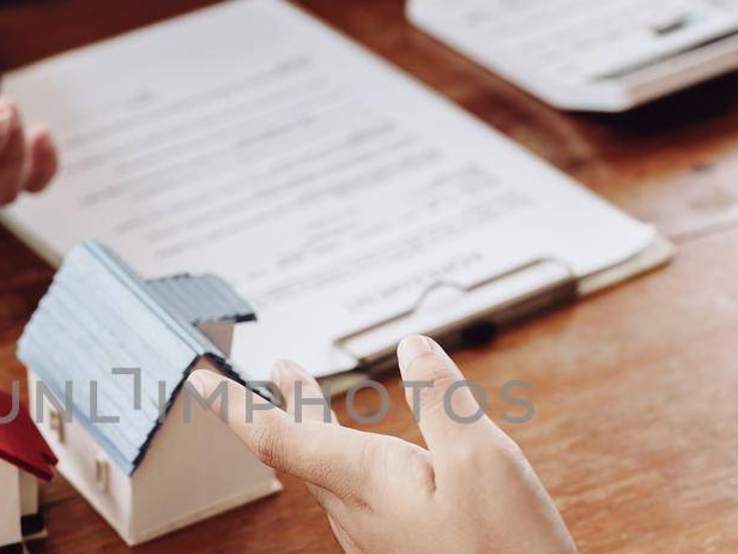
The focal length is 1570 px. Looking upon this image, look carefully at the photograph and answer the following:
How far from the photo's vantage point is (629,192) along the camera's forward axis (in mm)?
1234

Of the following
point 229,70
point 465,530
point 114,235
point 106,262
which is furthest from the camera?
point 229,70

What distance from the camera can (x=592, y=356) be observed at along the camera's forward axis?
1.07 metres

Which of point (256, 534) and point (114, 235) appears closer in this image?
point (256, 534)

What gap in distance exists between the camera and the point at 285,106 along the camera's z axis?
1.30 metres

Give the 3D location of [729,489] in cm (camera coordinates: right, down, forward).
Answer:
(22, 13, 95)

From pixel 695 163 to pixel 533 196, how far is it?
0.16m

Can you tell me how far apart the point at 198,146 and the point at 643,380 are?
1.33ft

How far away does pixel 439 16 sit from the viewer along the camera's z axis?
4.73 ft

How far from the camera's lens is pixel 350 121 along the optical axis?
1283 millimetres

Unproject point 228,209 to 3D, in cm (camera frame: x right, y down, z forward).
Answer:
(-10, -5, 117)

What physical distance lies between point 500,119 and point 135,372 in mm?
546

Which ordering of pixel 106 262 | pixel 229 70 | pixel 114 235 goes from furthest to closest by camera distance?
pixel 229 70 > pixel 114 235 > pixel 106 262

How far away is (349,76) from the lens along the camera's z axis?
1346mm

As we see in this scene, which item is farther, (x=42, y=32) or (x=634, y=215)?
(x=42, y=32)

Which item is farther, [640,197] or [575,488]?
[640,197]

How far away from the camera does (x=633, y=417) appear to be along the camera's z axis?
1.01 m

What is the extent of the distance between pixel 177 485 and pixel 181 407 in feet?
0.19

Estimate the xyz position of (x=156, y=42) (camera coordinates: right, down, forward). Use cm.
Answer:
(-19, -20, 139)

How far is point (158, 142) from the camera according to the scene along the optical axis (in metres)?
1.25

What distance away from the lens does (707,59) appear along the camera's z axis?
52.5 inches

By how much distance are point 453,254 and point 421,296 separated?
59 millimetres

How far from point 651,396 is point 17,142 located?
47 centimetres
